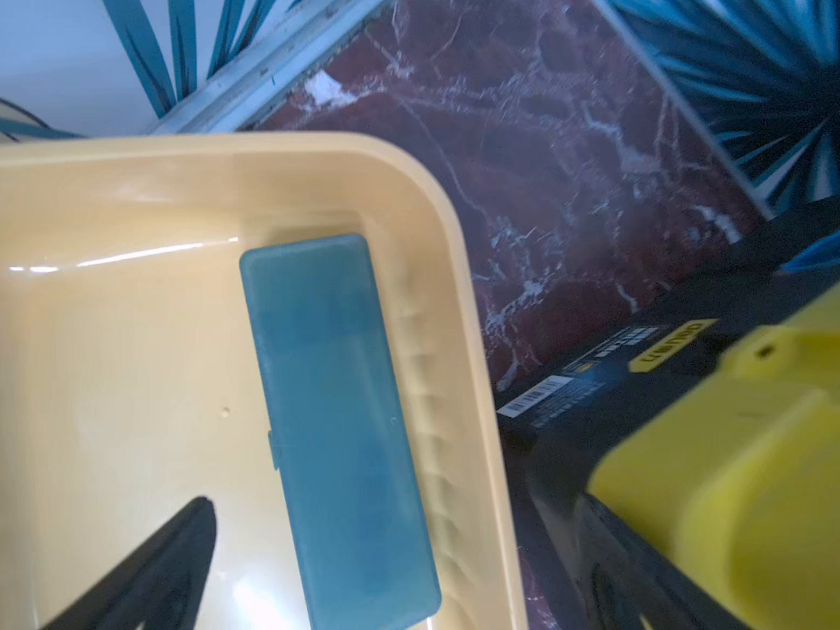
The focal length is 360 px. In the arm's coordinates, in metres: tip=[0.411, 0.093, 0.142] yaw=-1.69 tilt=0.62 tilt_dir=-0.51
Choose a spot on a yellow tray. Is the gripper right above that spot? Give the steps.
Yellow tray: pixel (71, 393)
Where the gripper would land: (344, 428)
Offset right in the image ~ -0.136 m
Offset up in the image ~ 0.017 m
Image right, in the arm's axes = (cos(yaw), sin(yaw)) = (cos(-1.69), sin(-1.69)) = (-0.119, -0.993)
Image up, in the arm's axes = (-sin(yaw), cos(yaw)) = (0.993, -0.119)
Move = offset right * image right + offset up * image up = -0.136 * (-0.119, -0.993) + 0.017 * (0.993, -0.119) = (0.033, 0.133) m
New position = tip + move = (0.411, 0.093) + (0.033, 0.133) = (0.444, 0.226) m
Length of the move = sqrt(0.033**2 + 0.133**2) = 0.137 m
Lined up (within 0.02 m)? 0.137 >= 0.02, so no
